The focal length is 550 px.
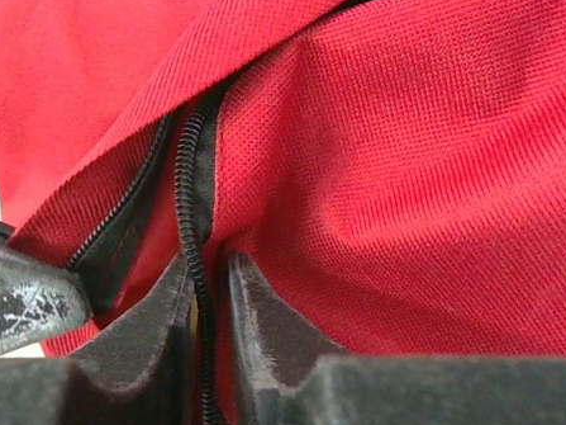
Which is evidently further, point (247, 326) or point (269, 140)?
point (269, 140)

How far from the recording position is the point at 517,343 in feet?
0.443

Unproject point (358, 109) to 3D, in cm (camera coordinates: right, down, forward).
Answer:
(1.7, -2.4, 13.0)

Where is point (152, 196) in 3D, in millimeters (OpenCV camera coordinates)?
(-32, -4, 130)

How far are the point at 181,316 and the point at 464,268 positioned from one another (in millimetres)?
66

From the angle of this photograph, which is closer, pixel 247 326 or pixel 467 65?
pixel 247 326

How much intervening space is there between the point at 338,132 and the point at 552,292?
0.192 ft

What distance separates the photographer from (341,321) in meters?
0.149

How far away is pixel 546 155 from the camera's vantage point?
0.123 metres

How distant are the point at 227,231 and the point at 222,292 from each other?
0.015 m

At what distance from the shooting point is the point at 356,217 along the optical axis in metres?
0.137

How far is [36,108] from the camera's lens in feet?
0.653

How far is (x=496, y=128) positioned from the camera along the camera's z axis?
12.8 centimetres

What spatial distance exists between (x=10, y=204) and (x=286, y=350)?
178 millimetres

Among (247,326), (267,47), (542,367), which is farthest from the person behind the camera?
(267,47)

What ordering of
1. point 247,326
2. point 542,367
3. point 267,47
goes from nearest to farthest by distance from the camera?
point 542,367 → point 247,326 → point 267,47

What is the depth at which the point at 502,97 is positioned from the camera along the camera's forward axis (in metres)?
0.126

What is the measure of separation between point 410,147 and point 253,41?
0.045 meters

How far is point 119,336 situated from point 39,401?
52mm

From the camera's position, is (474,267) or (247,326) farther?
(474,267)

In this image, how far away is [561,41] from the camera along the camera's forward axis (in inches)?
4.79

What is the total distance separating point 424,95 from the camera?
0.128m

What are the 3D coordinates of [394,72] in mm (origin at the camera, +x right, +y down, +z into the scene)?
(24, -31, 125)
